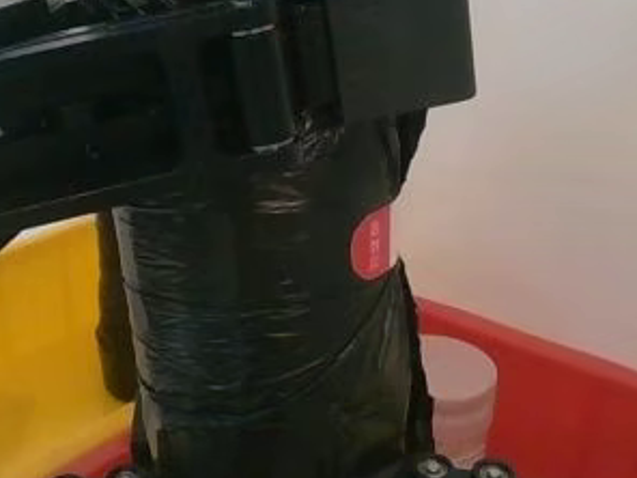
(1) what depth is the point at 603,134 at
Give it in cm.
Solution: 41.2cm
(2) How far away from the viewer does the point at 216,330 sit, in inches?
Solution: 4.8in
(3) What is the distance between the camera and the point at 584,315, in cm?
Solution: 45.4cm
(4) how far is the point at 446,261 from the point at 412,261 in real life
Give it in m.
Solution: 0.025m
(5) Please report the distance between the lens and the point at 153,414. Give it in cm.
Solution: 13.9cm
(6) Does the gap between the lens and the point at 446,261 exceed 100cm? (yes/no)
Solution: No
